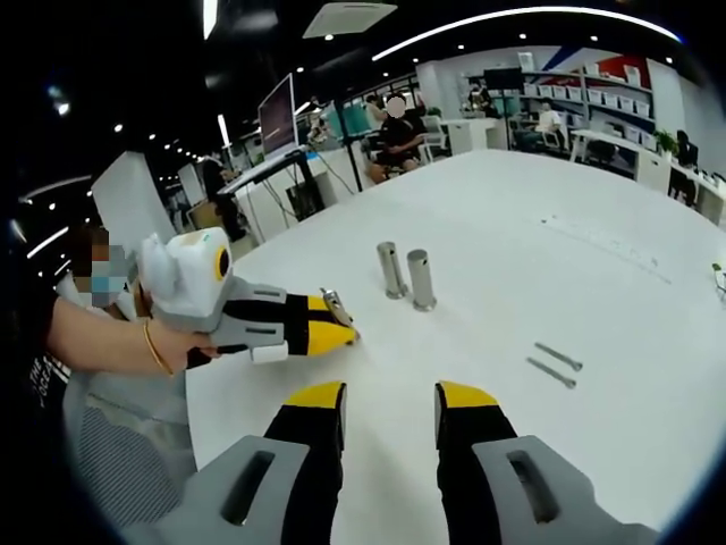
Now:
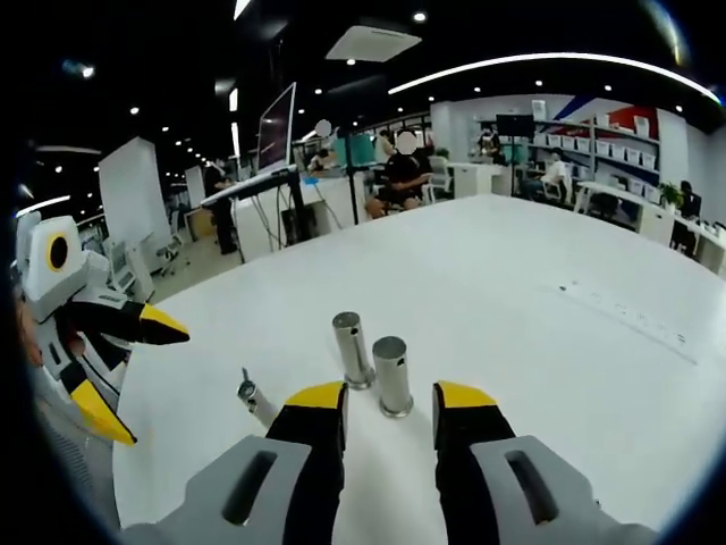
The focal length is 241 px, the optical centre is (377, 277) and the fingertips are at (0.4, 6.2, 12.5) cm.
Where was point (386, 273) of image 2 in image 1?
[400, 224]
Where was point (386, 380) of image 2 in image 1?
[416, 281]
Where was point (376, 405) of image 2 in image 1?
[410, 307]
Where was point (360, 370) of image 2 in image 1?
[397, 285]
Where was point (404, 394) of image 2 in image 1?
[429, 291]
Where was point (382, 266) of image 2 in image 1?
[396, 219]
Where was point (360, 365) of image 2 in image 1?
[397, 280]
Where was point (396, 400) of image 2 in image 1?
[424, 295]
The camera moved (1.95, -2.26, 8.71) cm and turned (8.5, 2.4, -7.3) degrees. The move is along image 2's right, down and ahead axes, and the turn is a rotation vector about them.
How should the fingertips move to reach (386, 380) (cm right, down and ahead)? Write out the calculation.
In image 1: (416, 281)
Lens distortion: too large to triangulate
Depth by eye ≈ 13.5 cm
Right of the camera ≈ 0.5 cm
Down from the camera ≈ 6.2 cm
From the fingertips = (right, down, depth) - fingertips = (0.5, 6.2, 13.5) - (0.4, 6.2, 12.5) = (0.1, 0.0, 1.0) cm
Would the fingertips close on that exact spot? maybe
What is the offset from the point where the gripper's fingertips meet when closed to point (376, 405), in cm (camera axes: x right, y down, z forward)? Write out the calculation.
In image 1: (410, 307)
Lens distortion: too large to triangulate
Depth by eye ≈ 16.3 cm
Right of the camera ≈ -0.1 cm
Down from the camera ≈ 9.6 cm
From the fingertips = (right, down, depth) - fingertips = (-0.1, 9.6, 16.3) - (0.4, 6.2, 12.5) = (-0.5, 3.4, 3.8) cm
Would the fingertips close on that exact spot? no
